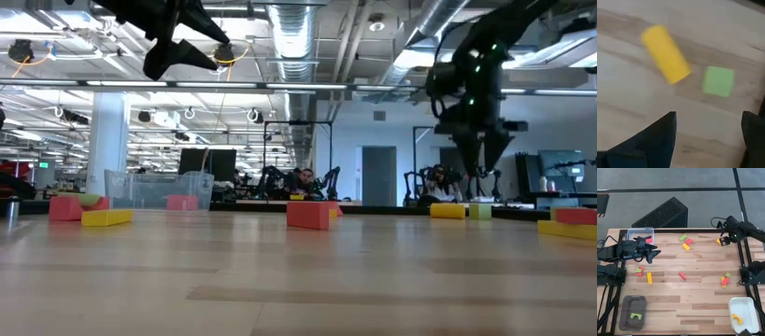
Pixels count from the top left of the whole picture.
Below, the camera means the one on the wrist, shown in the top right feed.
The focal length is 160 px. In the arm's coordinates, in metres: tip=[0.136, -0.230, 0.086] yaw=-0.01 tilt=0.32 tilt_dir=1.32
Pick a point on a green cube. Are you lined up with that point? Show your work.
Green cube: at (718, 81)
Where the gripper would land: (696, 103)
Gap right in the picture ≈ 0.022 m
Gap up in the picture ≈ 0.027 m
Picture right, in the arm's axes = (cos(yaw), sin(yaw)) = (cos(-0.01), sin(-0.01)) = (1.000, -0.010)
Picture up, in the arm's axes = (-sin(yaw), cos(yaw)) = (0.010, 1.000)
Move = gap right × picture right + gap up × picture up = 0.022 × (1.000, -0.010) + 0.027 × (0.010, 1.000) = (0.022, 0.027) m
New position = tip + move = (0.136, -0.230) + (0.022, 0.027) = (0.158, -0.203) m
Distance to move = √(0.022² + 0.027²) = 0.035 m
Lined up (within 0.02 m)? 0.035 ≥ 0.02, so no
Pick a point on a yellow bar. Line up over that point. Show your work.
Yellow bar: at (665, 61)
Where the gripper would land: (696, 103)
Gap right in the picture ≈ -0.035 m
Gap up in the picture ≈ 0.049 m
Picture right, in the arm's axes = (cos(yaw), sin(yaw)) = (cos(-0.01), sin(-0.01)) = (1.000, -0.010)
Picture up, in the arm's axes = (-sin(yaw), cos(yaw)) = (0.010, 1.000)
Move = gap right × picture right + gap up × picture up = -0.035 × (1.000, -0.010) + 0.049 × (0.010, 1.000) = (-0.035, 0.049) m
New position = tip + move = (0.136, -0.230) + (-0.035, 0.049) = (0.101, -0.181) m
Distance to move = √((-0.035)² + 0.049²) = 0.060 m
Lined up already (within 0.02 m)? 0.060 ≥ 0.02, so no
